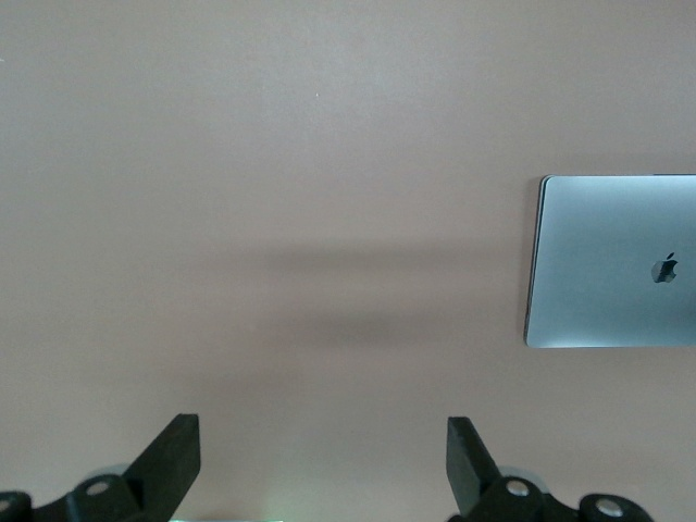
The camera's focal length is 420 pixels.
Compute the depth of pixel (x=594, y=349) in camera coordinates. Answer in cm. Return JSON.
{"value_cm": 52.0}
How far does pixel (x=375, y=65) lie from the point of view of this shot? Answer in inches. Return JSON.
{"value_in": 16.9}
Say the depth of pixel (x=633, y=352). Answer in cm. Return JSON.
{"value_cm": 52.2}
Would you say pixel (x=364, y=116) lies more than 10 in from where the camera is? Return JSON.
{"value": true}
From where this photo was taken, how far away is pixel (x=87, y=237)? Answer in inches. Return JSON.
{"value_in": 18.6}
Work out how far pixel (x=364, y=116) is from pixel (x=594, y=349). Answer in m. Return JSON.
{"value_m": 0.396}
